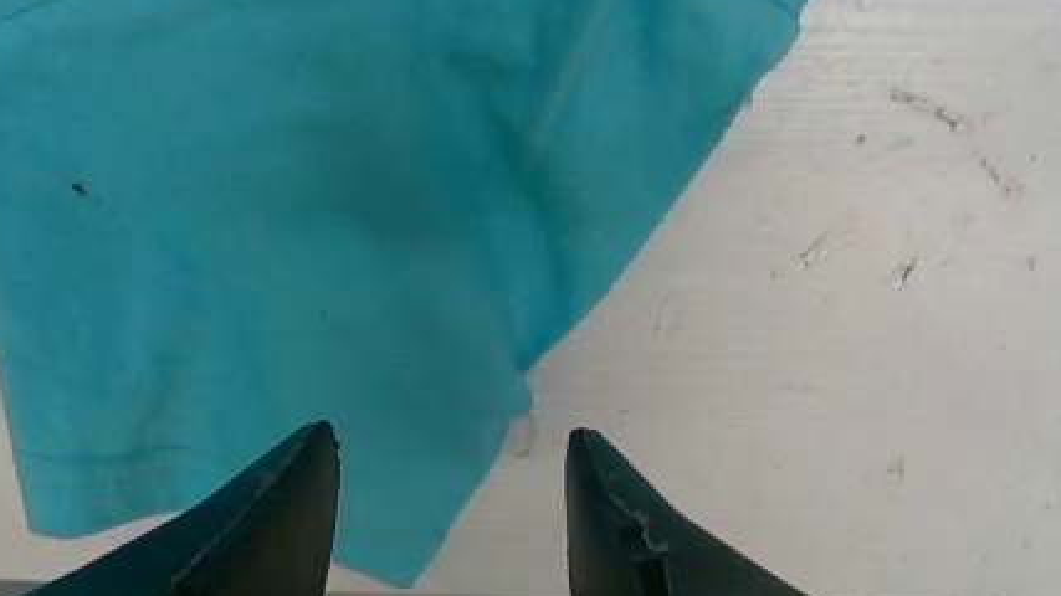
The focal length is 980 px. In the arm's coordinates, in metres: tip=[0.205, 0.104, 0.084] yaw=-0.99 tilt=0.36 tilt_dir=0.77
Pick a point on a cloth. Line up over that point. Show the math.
Cloth: at (272, 70)
Where the gripper would land: (485, 254)
Offset right in the image ≈ -0.042 m
Offset up in the image ≈ 0.040 m
Image right, in the arm's axes = (cos(yaw), sin(yaw)) = (cos(-0.99), sin(-0.99)) = (0.549, -0.836)
Image up, in the arm's axes = (-sin(yaw), cos(yaw)) = (0.836, 0.549)
Move = offset right × image right + offset up × image up = -0.042 × (0.549, -0.836) + 0.040 × (0.836, 0.549) = (0.010, 0.057) m
Goal = tip + move = (0.205, 0.104) + (0.010, 0.057) = (0.215, 0.161) m
Length of the move = √(0.010² + 0.057²) = 0.058 m
Lined up to begin with (within 0.02 m)? 0.058 ≥ 0.02, so no
